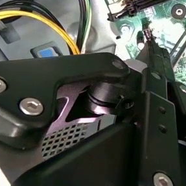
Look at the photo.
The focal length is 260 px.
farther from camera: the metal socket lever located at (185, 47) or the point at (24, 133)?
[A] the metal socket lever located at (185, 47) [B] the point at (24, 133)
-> A
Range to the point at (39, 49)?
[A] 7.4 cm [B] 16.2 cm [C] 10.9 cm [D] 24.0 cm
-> D
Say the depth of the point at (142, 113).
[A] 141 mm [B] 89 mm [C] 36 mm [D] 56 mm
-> B
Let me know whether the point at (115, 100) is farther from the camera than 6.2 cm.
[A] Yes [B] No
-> A
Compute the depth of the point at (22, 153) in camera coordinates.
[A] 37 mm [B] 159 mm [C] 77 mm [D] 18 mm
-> C
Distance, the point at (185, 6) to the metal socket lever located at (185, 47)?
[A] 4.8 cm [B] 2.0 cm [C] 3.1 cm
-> C
